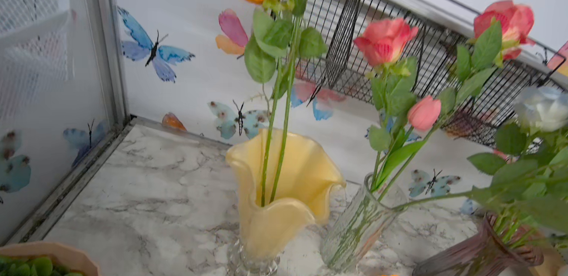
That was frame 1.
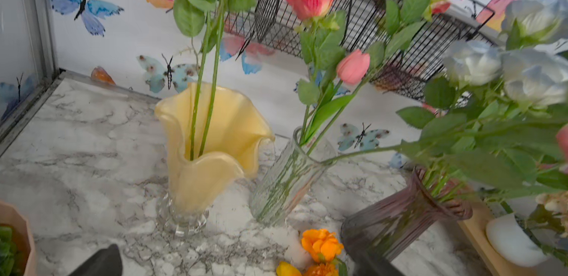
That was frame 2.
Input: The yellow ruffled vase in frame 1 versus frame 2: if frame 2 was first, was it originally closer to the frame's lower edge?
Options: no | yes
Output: no
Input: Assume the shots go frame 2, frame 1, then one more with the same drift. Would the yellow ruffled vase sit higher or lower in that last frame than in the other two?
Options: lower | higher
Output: lower
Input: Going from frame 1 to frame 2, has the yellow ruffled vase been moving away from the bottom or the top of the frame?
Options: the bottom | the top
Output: the bottom
